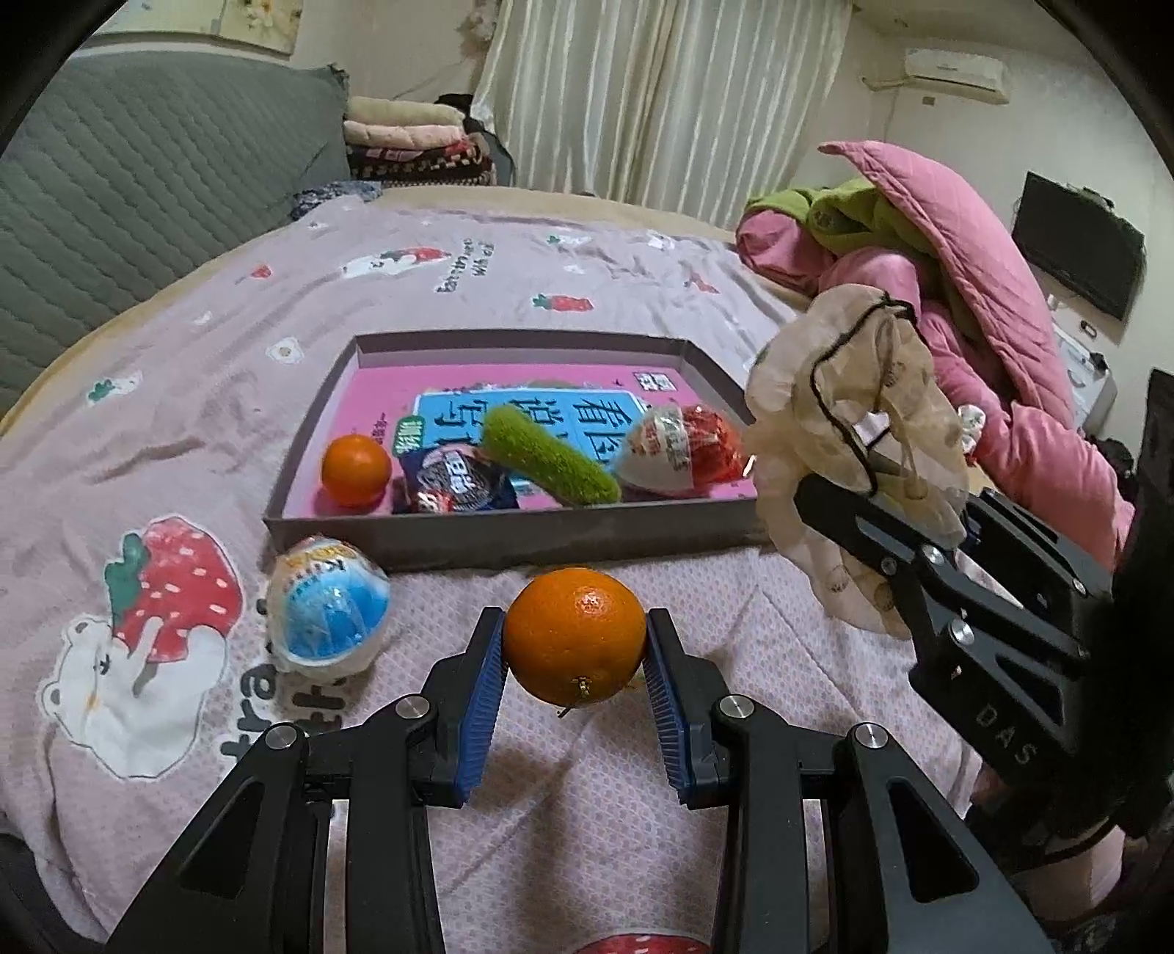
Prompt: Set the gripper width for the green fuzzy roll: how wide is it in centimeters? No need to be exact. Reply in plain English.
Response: roughly 2 cm

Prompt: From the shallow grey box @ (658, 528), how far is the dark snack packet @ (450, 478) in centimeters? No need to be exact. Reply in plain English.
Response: Close to 10 cm.

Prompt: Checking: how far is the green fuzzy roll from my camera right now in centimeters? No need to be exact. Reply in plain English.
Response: The green fuzzy roll sits about 20 cm away.

